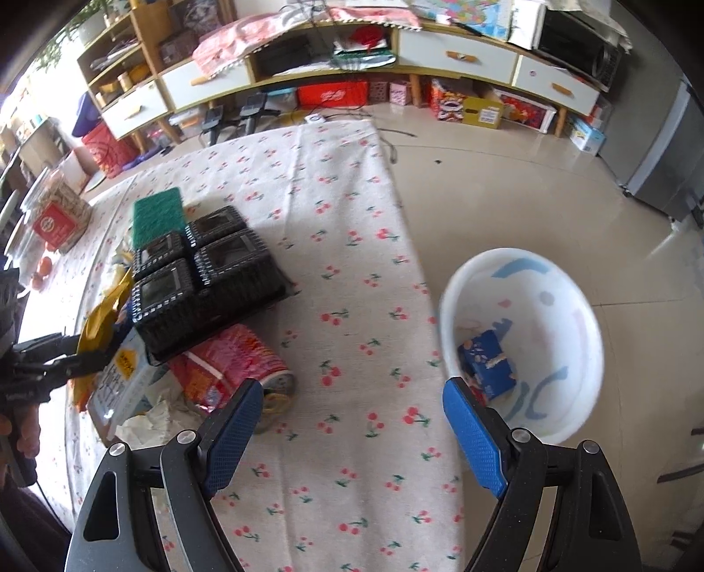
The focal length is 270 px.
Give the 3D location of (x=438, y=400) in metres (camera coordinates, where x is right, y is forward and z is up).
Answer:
(0.058, 0.173, -0.062)

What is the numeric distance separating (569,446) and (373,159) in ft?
2.178

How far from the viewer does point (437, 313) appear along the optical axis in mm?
203

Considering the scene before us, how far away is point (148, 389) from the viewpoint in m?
0.150

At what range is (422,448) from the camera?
0.526 ft

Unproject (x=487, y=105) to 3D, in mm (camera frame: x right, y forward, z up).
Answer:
(516, 734, 789)

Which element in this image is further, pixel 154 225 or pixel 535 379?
pixel 535 379

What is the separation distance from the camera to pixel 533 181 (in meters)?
0.697

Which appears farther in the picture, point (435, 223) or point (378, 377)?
point (435, 223)

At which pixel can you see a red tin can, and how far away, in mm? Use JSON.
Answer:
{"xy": [233, 370], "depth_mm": 150}

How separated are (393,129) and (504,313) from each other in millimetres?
809

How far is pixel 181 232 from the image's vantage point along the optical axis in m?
0.185

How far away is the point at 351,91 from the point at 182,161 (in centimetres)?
86.8

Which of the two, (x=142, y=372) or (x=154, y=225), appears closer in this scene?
(x=142, y=372)

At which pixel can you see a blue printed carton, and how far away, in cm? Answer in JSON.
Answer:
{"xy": [486, 365], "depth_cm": 33.7}

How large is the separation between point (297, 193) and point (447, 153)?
28.63 inches

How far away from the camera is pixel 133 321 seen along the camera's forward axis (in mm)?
124

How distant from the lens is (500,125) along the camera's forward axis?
846 mm

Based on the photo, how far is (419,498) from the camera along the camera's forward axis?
0.146 m
